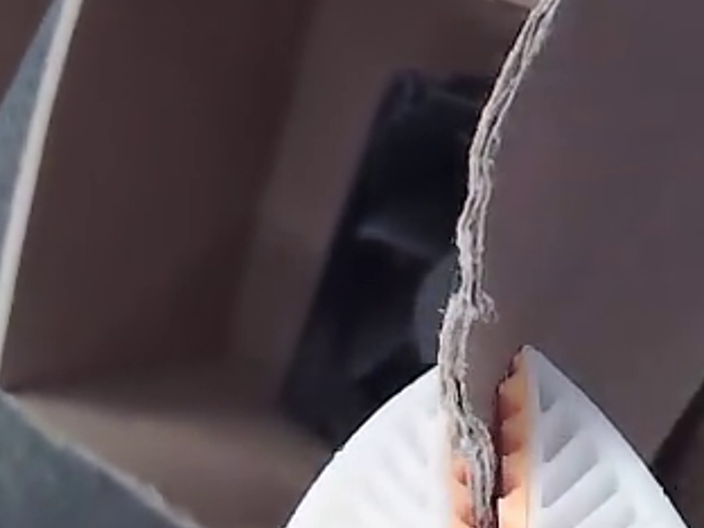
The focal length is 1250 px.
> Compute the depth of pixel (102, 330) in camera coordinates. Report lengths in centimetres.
31 centimetres
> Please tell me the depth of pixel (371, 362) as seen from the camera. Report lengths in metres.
0.30 metres
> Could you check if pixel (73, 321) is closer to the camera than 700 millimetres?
yep
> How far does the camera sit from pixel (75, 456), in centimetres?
40 centimetres
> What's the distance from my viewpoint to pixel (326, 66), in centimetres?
33 centimetres
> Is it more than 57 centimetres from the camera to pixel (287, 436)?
nope
